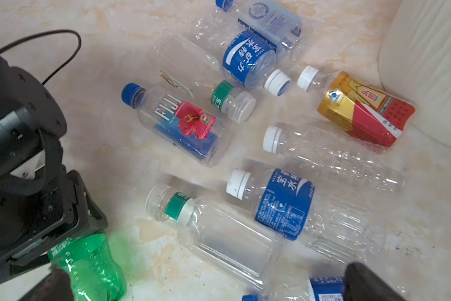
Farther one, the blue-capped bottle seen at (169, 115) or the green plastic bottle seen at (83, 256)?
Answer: blue-capped bottle
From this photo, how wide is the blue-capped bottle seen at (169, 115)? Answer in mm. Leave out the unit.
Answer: 59
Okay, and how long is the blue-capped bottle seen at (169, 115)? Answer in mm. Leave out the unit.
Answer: 164
